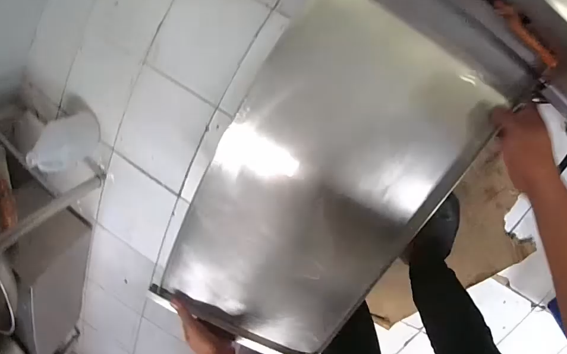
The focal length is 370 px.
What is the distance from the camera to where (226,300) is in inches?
24.04

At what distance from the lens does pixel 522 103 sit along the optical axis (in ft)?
1.370

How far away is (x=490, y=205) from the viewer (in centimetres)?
87.4

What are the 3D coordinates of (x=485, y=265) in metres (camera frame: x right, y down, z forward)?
(0.564, 0.251, 0.897)

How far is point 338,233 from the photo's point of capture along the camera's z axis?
56.7 cm

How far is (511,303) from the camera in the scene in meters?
0.941

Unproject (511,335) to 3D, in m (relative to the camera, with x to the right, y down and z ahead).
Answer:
(0.750, 0.547, 0.974)

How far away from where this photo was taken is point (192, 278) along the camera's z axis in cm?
59.3

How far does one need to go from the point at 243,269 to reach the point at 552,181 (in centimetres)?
47.8

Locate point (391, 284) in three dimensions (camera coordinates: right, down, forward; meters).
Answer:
(0.369, 0.375, 1.191)

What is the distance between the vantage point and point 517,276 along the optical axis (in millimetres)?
910

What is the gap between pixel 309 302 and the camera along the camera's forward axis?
2.011 ft

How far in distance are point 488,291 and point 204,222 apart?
35.37 inches

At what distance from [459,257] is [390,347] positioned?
0.420 metres

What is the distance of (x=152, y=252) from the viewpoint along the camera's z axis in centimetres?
116.4
